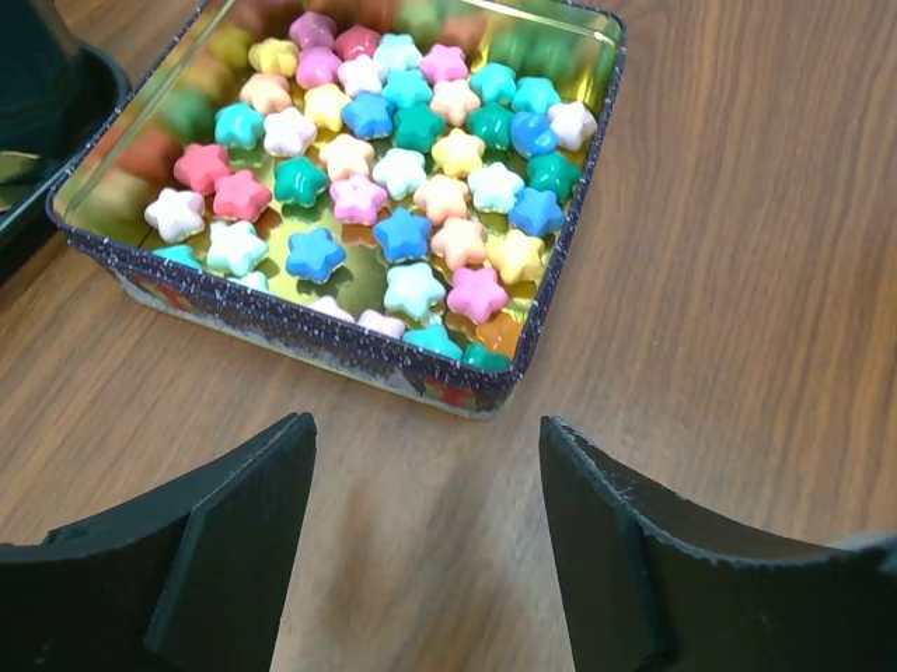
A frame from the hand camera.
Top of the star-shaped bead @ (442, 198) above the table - 1.7 centimetres
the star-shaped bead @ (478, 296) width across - 2.3 centimetres
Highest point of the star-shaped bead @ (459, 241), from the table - 1.7 centimetres
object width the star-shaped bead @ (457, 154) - 2.2 centimetres
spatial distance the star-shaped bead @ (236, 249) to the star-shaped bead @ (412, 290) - 7.2 centimetres
